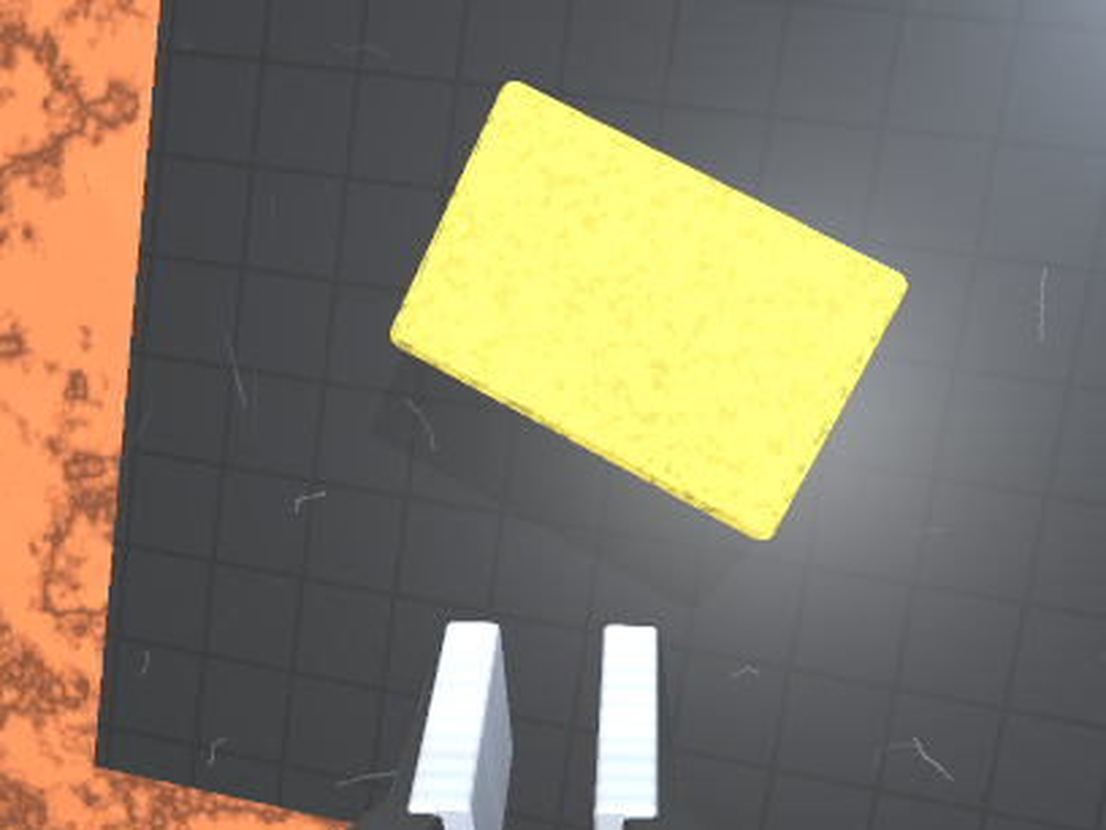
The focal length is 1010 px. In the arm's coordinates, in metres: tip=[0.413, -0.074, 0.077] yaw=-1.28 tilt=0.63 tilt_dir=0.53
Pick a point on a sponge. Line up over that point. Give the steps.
Sponge: pixel (646, 310)
Spot straight below the gripper: (680, 561)
Gap right in the picture ≈ -0.004 m
Gap up in the picture ≈ 0.057 m
Picture right, in the arm's axes = (cos(yaw), sin(yaw)) = (cos(-1.28), sin(-1.28)) = (0.287, -0.958)
Picture up, in the arm's axes = (-sin(yaw), cos(yaw)) = (0.958, 0.287)
Move = gap right * picture right + gap up * picture up = -0.004 * (0.287, -0.958) + 0.057 * (0.958, 0.287) = (0.053, 0.020) m
Goal = tip + move = (0.413, -0.074) + (0.053, 0.020) = (0.466, -0.054) m
Distance to move = sqrt(0.053^2 + 0.020^2) = 0.057 m
Lined up before moving (within 0.02 m)? 0.057 >= 0.02, so no
